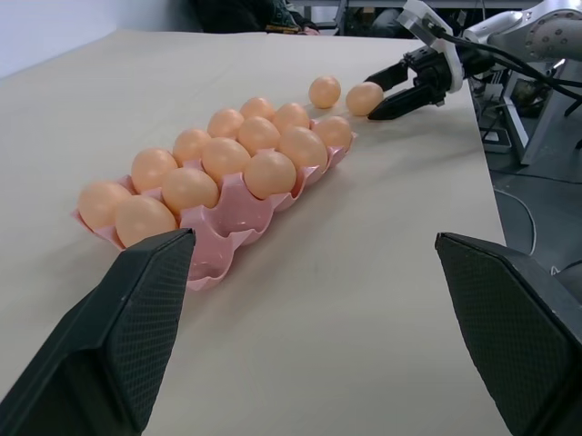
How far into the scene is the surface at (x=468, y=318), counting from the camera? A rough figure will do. Approximately 8 centimetres.
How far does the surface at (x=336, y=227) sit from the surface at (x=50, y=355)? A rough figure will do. My estimate is 22 centimetres.
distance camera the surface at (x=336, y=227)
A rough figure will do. 26 centimetres.
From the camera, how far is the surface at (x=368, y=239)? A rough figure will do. Roughly 25 centimetres from the viewpoint.
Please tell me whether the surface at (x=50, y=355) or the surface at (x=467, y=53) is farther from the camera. I think the surface at (x=467, y=53).
